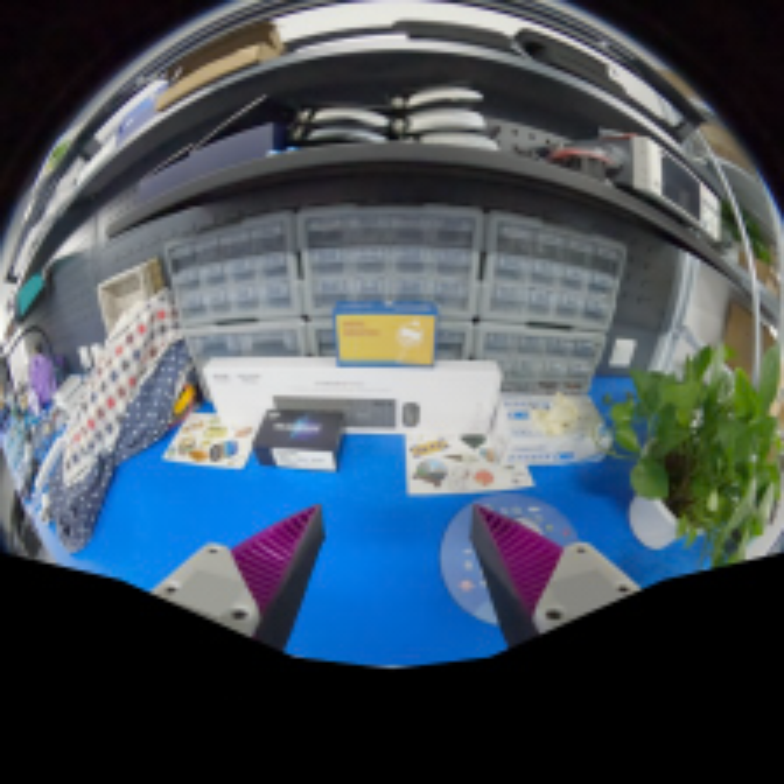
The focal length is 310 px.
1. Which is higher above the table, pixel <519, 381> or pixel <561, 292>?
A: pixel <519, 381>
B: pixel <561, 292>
B
